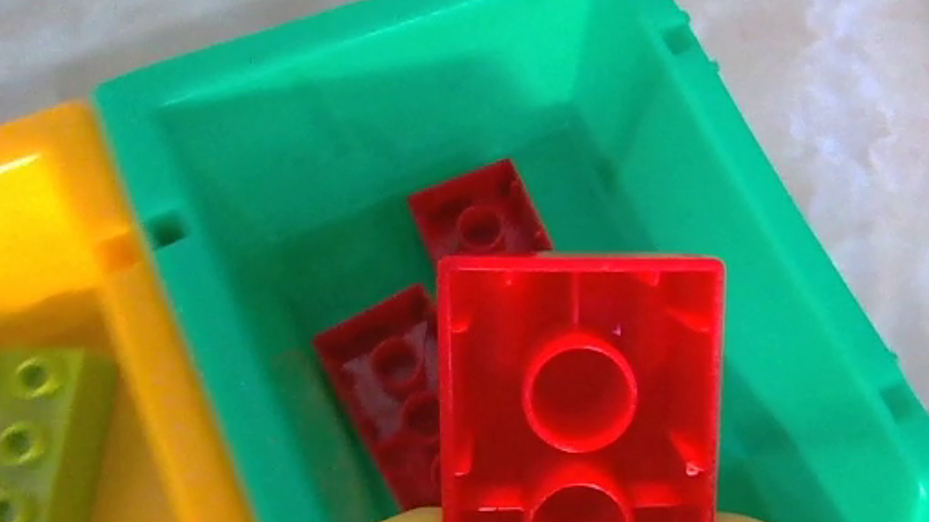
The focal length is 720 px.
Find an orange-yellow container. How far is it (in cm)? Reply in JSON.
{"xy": [59, 183], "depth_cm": 13.6}
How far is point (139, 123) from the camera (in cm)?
13.9
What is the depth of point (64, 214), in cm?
15.4
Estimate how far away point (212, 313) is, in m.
0.13
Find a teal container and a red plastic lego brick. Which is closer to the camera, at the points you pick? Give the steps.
Teal container: at (274, 150), depth ~ 16.8 cm
Red plastic lego brick: at (581, 364), depth ~ 8.1 cm
Depths: 8.1 < 16.8
Closer to the camera: red plastic lego brick
